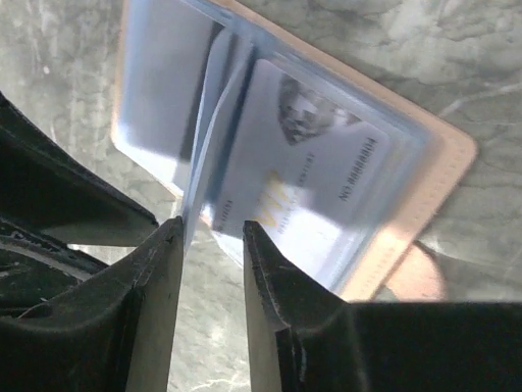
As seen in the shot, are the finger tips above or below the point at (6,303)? Above.
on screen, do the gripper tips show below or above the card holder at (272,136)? Below.
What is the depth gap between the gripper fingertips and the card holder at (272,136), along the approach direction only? 3.7 cm.
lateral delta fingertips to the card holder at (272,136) Right by 2.2 cm.
